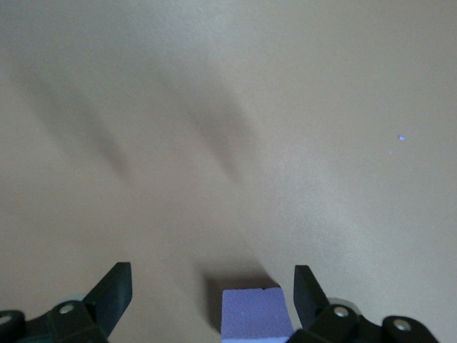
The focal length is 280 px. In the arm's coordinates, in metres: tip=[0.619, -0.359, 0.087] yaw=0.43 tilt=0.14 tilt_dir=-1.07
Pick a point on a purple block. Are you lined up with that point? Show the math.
Purple block: pixel (254, 314)
Going straight down, the gripper lands at: (218, 219)
Gap right in the picture ≈ 0.030 m
Gap up in the picture ≈ -0.074 m
Picture right, in the arm's axes = (cos(yaw), sin(yaw)) = (cos(0.43), sin(0.43)) = (0.909, 0.417)
Picture up, in the arm's axes = (-sin(yaw), cos(yaw)) = (-0.417, 0.909)
Move = gap right × picture right + gap up × picture up = 0.030 × (0.909, 0.417) + (-0.074) × (-0.417, 0.909) = (0.058, -0.055) m
New position = tip + move = (0.619, -0.359) + (0.058, -0.055) = (0.677, -0.414) m
Length of the move = √(0.058² + (-0.055)²) = 0.080 m
Lined up (within 0.02 m)? 0.080 ≥ 0.02, so no
